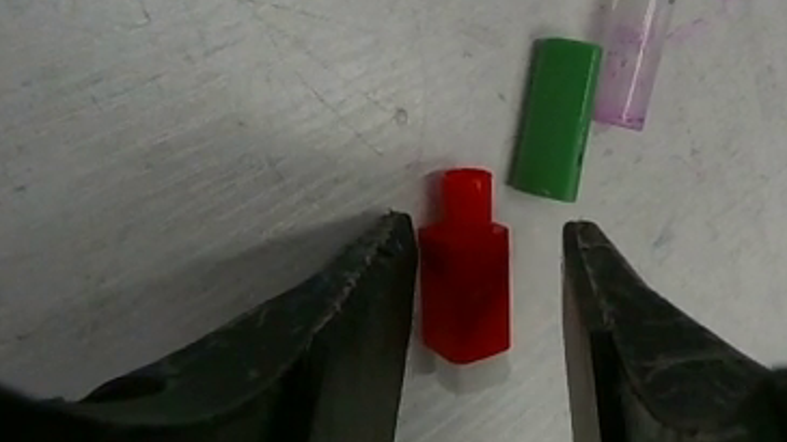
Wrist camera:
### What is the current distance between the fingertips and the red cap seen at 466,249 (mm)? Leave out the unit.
4

